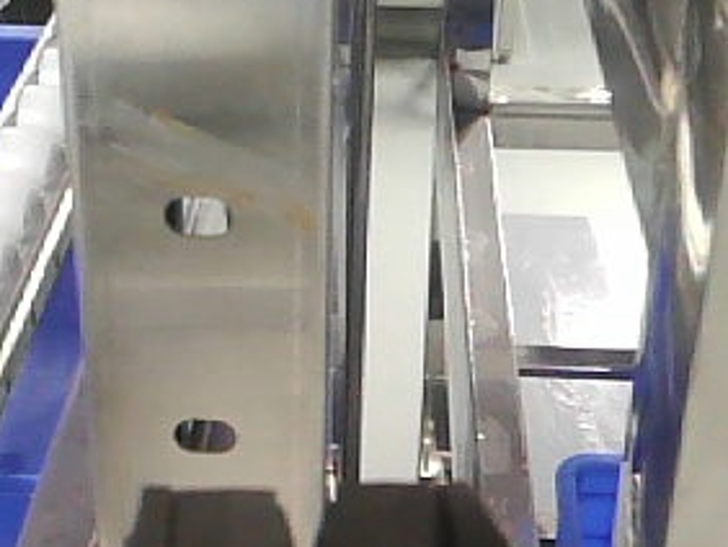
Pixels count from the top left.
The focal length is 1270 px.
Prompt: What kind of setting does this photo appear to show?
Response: It appears to be an industrial or workshop setting with metal framework.

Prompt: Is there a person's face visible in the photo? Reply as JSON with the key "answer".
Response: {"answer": "no"}

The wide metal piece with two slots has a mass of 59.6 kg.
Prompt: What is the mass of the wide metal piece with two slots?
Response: 59.6 kg

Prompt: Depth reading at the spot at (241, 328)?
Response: 9.9 inches

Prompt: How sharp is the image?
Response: The image is somewhat soft and grainy, with fine details blurred.

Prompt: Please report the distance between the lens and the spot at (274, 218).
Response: 9.5 inches

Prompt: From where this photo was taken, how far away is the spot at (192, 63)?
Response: 8.9 inches

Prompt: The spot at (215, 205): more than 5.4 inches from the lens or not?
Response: yes

